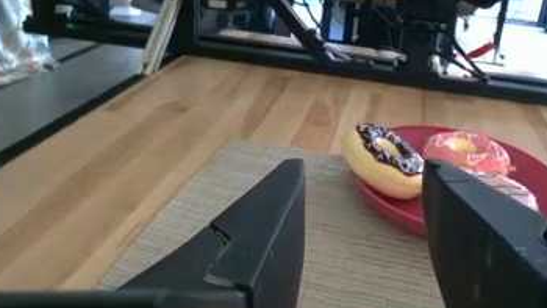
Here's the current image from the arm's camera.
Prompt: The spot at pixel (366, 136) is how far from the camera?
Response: 0.467 m.

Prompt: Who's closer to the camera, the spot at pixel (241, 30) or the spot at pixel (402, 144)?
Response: The spot at pixel (402, 144).

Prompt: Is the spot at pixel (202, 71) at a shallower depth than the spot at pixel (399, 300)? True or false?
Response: False.

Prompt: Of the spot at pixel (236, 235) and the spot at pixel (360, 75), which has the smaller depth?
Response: The spot at pixel (236, 235).

